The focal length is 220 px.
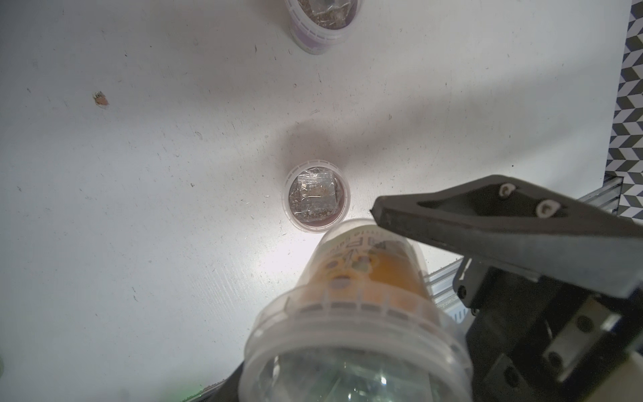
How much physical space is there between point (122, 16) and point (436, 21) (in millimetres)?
330

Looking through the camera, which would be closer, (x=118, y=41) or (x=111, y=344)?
(x=118, y=41)

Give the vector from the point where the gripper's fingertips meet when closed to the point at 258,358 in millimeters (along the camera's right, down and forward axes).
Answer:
(-24, -11, -29)

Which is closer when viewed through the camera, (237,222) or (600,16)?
(237,222)

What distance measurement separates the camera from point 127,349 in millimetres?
260

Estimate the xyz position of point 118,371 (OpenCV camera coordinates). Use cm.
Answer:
(-26.0, 16.9, 26.3)

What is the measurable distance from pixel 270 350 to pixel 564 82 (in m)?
0.571

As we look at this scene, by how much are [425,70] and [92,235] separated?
0.416m

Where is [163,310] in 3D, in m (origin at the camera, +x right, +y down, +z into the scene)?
(-0.207, 0.105, 0.263)

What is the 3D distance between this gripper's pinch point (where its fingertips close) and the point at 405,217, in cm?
5.6

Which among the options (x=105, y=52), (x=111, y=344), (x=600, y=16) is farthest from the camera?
(x=600, y=16)

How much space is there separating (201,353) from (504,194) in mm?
363

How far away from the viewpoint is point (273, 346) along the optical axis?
0.068 m

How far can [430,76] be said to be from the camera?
30.2 centimetres

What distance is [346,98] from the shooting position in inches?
10.72

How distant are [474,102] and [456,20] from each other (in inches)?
4.06

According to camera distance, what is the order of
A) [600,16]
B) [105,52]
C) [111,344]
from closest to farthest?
[105,52] → [111,344] → [600,16]

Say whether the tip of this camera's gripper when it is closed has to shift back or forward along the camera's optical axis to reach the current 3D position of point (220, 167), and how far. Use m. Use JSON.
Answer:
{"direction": "forward", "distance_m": 0.150}

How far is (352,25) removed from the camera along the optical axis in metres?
0.208

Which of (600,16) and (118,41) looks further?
(600,16)

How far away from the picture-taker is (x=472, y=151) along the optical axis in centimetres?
35.7

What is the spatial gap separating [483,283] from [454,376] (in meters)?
0.072

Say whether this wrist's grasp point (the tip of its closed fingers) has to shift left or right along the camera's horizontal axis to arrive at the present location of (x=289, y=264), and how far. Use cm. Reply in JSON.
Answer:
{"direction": "left", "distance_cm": 6.7}

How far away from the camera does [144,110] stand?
0.698 ft

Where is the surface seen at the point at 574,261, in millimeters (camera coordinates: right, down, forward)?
(74, 13, 71)

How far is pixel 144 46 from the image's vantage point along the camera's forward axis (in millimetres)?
202

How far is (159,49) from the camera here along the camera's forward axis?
0.206 meters
